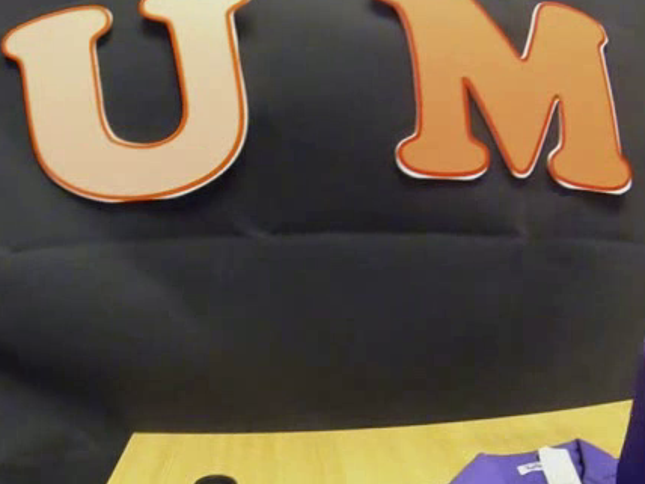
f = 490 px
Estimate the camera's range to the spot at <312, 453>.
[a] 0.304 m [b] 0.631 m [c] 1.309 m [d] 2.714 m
[b]
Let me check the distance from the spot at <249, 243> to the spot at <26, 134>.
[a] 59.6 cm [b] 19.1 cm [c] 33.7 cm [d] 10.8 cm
[c]
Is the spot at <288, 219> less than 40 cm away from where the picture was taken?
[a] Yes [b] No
[b]
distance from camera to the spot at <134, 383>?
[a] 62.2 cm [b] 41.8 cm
[a]
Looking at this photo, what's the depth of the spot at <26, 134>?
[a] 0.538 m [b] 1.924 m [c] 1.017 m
[a]
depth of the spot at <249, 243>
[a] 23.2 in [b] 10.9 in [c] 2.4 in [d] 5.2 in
[a]
